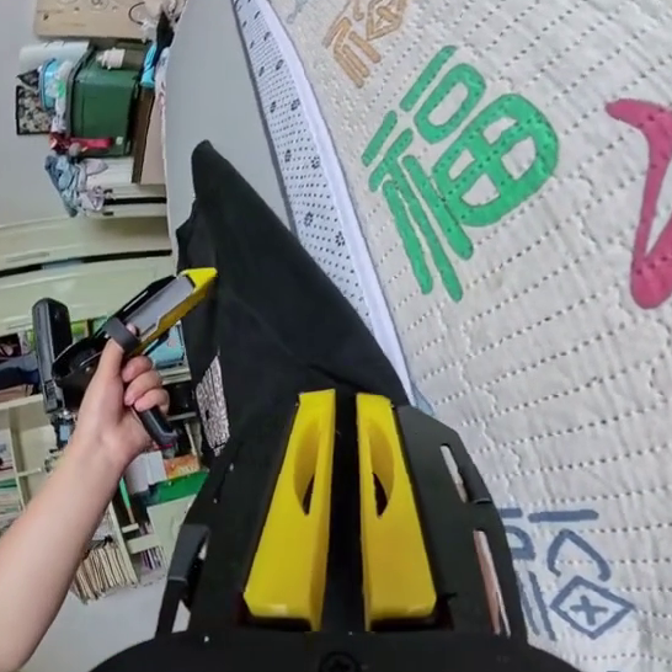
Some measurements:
So which is further, the point at x=456, y=303 or the point at x=244, y=655?
(A) the point at x=456, y=303
(B) the point at x=244, y=655
A
Next: the point at x=565, y=593 or the point at x=260, y=575, which is closer to the camera?
(A) the point at x=260, y=575
(B) the point at x=565, y=593
A
Is the point at x=433, y=382 nearer to the camera than the point at x=527, y=490, or the other way round?
(A) the point at x=433, y=382
(B) the point at x=527, y=490
B
How far do you reckon the point at x=527, y=490 is from the point at x=433, y=382?
(A) 3.9 cm
(B) 7.9 cm
(C) 1.9 cm
B
In three-dimensional space, how far apart are the point at x=456, y=303 and the point at x=565, y=593?
(A) 24.1 cm
(B) 16.3 cm
B
Measure the point at x=244, y=655 to the point at x=260, y=575, straight line. Give it in centimetres.
1.9 cm.
Need depth of the point at x=553, y=548 from the camera.
(A) 12.7 cm
(B) 8.9 cm
(C) 6.2 cm
A
